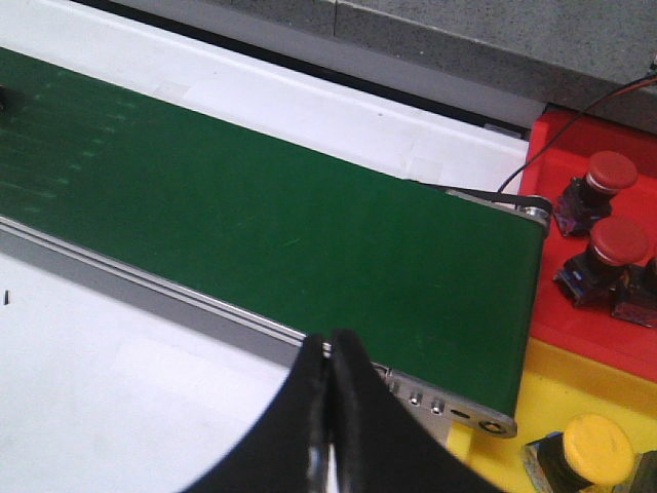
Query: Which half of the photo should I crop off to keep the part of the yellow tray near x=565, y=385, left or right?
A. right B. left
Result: B
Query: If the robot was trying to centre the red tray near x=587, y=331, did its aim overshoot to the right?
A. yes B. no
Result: B
